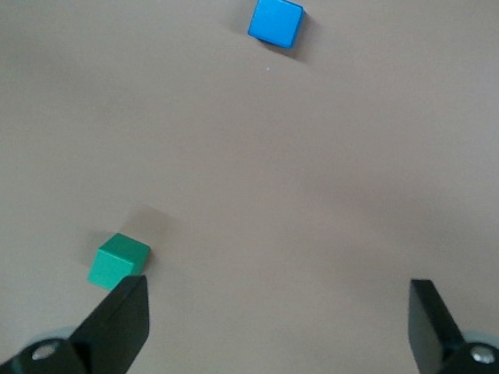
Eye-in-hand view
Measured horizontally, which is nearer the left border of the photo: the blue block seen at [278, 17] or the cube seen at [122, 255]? the cube
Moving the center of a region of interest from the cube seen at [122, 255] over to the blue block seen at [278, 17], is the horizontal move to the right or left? right
